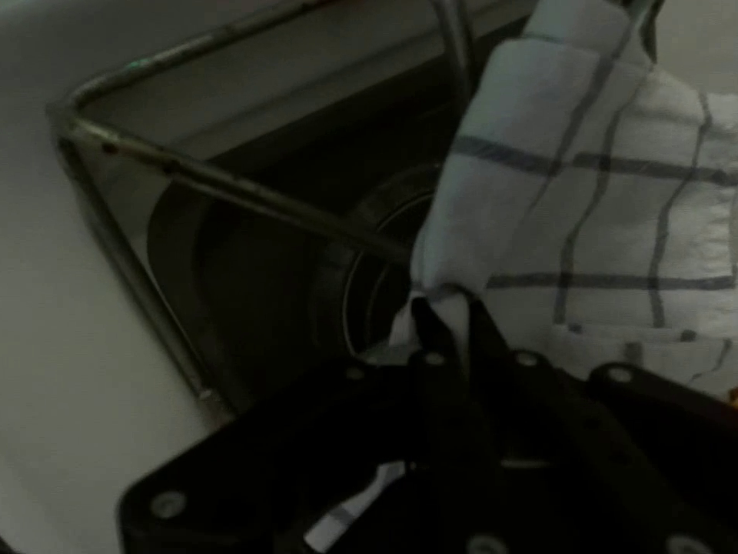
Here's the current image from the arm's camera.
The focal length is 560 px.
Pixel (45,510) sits 18.2 centimetres from the camera.
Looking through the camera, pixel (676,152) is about 18.2 centimetres away.
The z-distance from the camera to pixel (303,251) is 21.3 centimetres.
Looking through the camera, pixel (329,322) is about 22.4 centimetres away.
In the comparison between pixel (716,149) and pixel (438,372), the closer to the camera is pixel (438,372).
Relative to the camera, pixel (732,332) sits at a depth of 19.2 centimetres.
